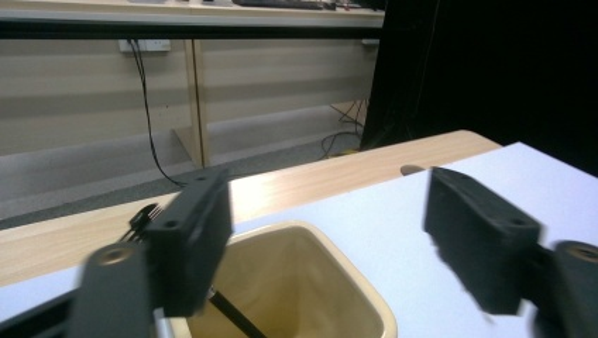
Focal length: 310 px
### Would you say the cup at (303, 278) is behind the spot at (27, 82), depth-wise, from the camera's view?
no

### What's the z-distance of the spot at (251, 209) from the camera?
0.364m

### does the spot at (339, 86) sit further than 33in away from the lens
yes

